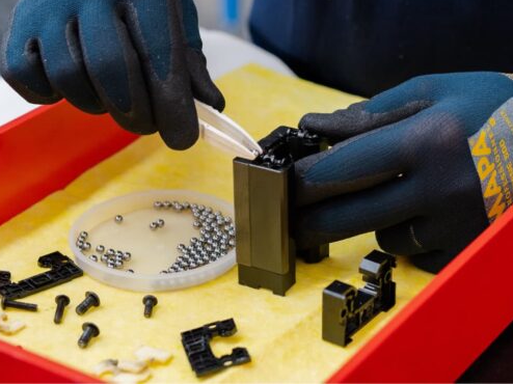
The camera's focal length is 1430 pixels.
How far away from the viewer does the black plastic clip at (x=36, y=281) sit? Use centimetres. 77.3 cm
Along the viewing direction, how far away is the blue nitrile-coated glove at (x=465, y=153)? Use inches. 30.0 in
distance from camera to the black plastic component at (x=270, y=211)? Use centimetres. 76.3 cm
